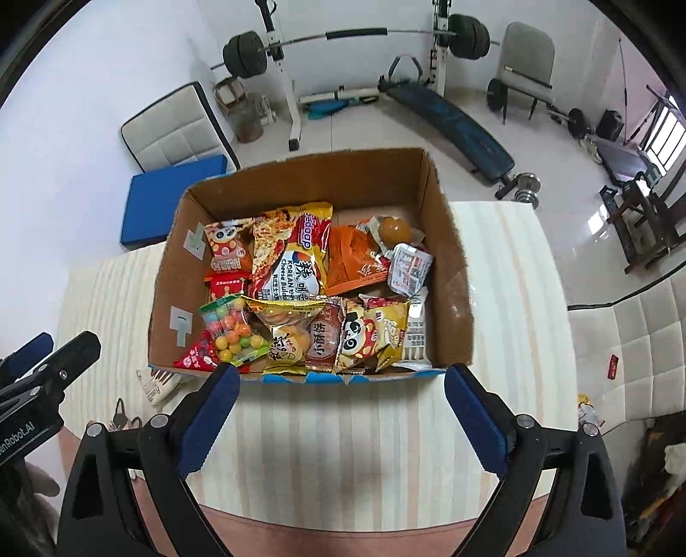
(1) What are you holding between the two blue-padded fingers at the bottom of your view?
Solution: Nothing is gripped between them.
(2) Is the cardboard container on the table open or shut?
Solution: Open at the top.
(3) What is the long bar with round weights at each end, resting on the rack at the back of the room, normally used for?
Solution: It is normally used for weightlifting and strength training.
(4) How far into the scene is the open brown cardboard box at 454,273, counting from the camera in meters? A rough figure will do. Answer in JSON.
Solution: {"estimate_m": 0.24}
